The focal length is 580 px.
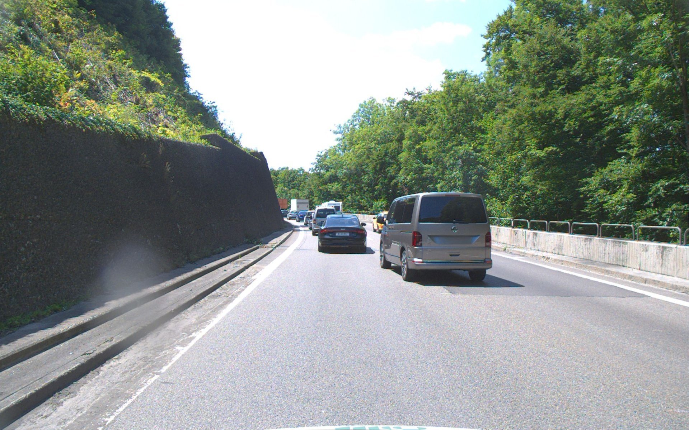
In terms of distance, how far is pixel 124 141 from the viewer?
12.1 m

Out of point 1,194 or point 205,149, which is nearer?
point 1,194

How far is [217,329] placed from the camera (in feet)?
24.6

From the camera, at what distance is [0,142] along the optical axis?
7.18 m

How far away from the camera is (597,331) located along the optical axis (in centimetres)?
766

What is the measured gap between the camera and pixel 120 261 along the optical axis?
9861mm

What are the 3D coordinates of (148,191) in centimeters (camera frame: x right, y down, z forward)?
(-436, -41, 1253)

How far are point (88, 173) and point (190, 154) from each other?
848 centimetres

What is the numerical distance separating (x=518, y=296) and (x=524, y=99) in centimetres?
2262

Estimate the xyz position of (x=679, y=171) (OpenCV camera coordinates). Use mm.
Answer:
(14774, -1701, 25951)

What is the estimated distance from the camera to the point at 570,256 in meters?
18.7

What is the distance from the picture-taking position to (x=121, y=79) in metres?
29.8

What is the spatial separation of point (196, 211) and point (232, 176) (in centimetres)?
862

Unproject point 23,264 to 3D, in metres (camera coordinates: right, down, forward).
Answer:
(-3.91, 0.60, 6.94)

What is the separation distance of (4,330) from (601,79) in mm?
28253

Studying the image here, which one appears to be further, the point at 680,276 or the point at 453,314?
the point at 680,276

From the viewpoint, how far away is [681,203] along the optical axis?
21.8 m

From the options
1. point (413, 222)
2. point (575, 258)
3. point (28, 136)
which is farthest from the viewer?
point (575, 258)

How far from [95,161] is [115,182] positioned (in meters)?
0.79

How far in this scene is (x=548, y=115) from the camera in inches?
1220

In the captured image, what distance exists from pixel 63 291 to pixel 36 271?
58 centimetres

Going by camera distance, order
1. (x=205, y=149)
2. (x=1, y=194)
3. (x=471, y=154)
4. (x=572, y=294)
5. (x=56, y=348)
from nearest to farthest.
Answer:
(x=56, y=348) < (x=1, y=194) < (x=572, y=294) < (x=205, y=149) < (x=471, y=154)

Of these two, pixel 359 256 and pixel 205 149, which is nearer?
pixel 359 256
